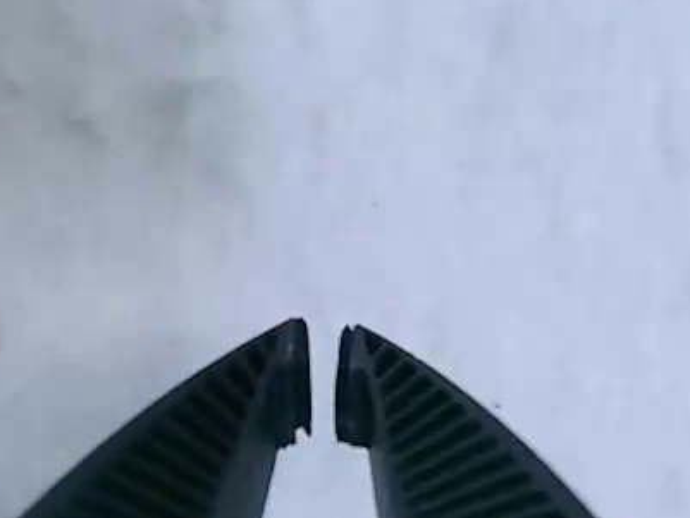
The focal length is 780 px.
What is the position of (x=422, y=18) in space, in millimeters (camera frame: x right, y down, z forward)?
(16, -51, 164)

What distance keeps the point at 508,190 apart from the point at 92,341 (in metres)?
0.103

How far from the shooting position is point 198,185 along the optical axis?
0.173 metres

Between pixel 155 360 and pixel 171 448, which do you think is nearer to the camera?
pixel 171 448

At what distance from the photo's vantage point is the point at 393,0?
162mm

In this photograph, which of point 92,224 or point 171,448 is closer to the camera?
point 171,448

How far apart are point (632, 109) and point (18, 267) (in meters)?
0.142

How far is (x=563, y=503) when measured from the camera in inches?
3.62

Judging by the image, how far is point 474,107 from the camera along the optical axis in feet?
0.554

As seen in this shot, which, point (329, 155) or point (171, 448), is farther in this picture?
point (329, 155)

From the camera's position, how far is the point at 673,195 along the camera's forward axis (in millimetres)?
176

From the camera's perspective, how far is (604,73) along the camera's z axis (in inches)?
6.59

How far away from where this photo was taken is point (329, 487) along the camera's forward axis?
7.79 inches

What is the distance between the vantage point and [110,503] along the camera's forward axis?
0.091 m

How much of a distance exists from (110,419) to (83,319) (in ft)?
0.087

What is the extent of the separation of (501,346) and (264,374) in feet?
0.278

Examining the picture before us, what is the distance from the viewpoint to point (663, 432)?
0.640 ft

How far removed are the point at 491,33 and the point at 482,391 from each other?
0.084 meters

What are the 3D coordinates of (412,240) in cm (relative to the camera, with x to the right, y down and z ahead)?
(1.5, -0.4, 17.7)

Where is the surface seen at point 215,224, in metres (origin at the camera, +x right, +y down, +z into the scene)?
(-0.029, -0.008, 0.176)

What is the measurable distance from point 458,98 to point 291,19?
3.9 centimetres
